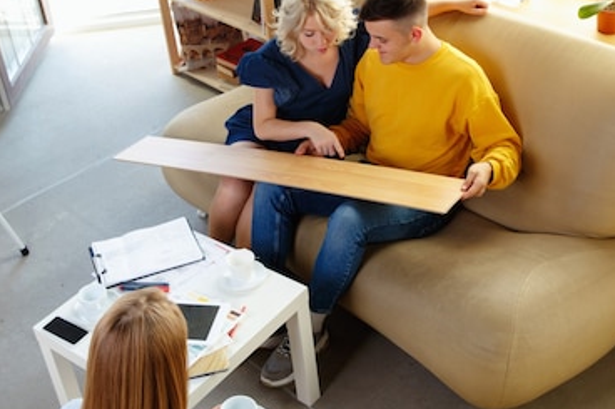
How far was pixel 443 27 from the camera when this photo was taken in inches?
106

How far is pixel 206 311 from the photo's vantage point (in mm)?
2205

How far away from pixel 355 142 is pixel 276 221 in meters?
0.38

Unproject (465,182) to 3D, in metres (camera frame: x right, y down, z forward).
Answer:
(0.42, -0.06, 2.36)

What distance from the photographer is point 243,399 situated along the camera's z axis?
6.19ft

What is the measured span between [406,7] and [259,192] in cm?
69

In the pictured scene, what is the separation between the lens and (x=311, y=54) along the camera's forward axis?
264 centimetres

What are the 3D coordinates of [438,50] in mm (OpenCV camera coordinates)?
(363, -426, 2475)

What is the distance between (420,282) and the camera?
7.74 feet

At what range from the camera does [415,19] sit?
2.38 metres

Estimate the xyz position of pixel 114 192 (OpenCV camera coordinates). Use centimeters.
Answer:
(-76, -5, 351)

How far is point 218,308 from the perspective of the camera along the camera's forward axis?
222cm

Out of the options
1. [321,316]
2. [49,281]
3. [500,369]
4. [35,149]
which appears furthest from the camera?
[35,149]

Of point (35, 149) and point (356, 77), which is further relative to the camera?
point (35, 149)

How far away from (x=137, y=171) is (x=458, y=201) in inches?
62.1

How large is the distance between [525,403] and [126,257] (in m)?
1.13

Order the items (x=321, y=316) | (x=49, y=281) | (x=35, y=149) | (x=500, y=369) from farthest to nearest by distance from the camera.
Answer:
(x=35, y=149)
(x=49, y=281)
(x=321, y=316)
(x=500, y=369)

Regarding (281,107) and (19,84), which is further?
(19,84)

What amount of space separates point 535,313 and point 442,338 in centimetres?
24

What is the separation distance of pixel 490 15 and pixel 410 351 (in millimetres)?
1012

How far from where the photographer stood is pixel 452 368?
2.28 m

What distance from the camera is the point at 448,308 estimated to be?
2.28m
